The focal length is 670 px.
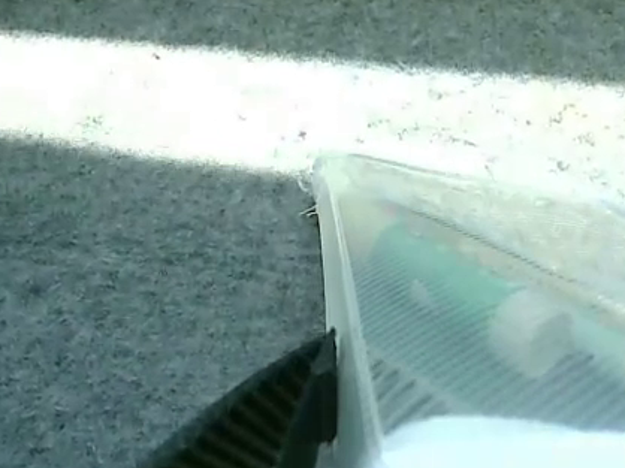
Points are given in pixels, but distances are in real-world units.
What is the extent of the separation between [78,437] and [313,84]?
0.17m

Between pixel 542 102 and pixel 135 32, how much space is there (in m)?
0.18

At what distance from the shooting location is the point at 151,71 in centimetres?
30.6

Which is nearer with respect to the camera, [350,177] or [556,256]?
[556,256]

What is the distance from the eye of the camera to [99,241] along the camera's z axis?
28.5 cm

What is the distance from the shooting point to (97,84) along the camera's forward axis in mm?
305

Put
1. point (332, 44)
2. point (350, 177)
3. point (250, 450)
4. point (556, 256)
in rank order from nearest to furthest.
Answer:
point (250, 450)
point (556, 256)
point (350, 177)
point (332, 44)

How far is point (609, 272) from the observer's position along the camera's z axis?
250mm

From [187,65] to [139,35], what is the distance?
0.087 ft

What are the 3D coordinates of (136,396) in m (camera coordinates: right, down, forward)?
(-0.068, 0.063, 0.267)

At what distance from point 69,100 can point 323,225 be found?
0.13 meters

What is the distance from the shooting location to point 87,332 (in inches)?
10.83

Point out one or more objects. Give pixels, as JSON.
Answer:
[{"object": "green-and-white tube", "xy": [510, 316]}]

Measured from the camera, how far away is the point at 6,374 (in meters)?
0.27

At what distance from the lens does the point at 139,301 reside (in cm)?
27.7

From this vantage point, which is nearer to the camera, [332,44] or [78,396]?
[78,396]

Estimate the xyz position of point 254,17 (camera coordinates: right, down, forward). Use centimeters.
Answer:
(-2.6, -9.8, 31.1)

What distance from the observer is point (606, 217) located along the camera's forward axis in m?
0.27
